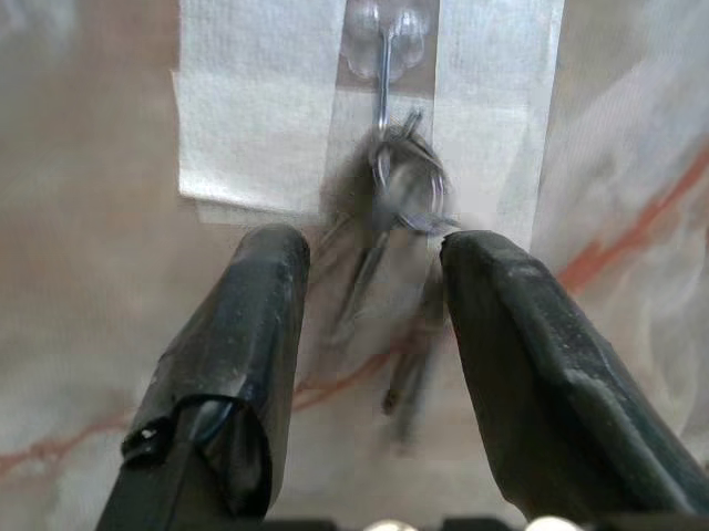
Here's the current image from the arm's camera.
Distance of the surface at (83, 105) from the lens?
9.4 centimeters
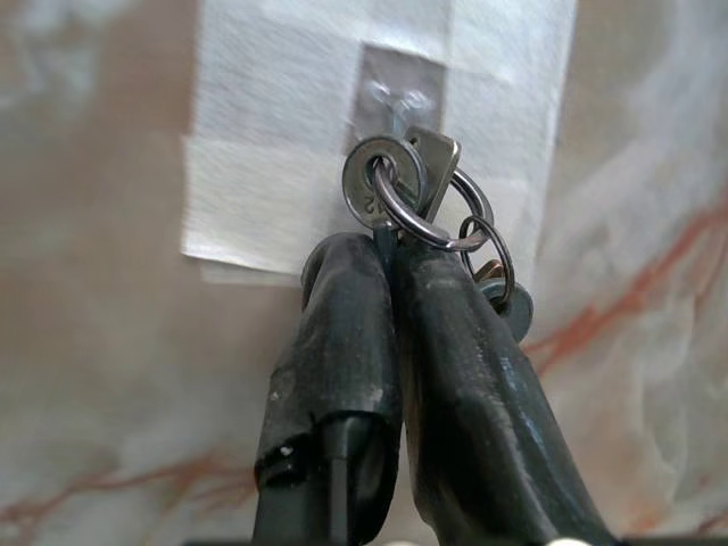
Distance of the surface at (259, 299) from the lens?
11.2 centimeters
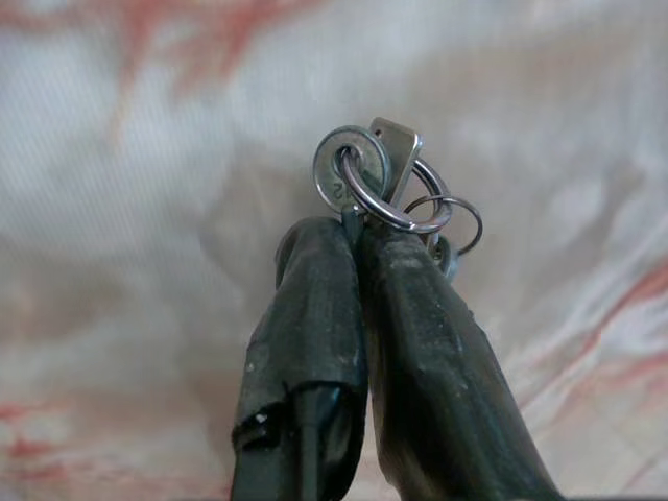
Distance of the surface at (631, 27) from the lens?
10.5 centimeters
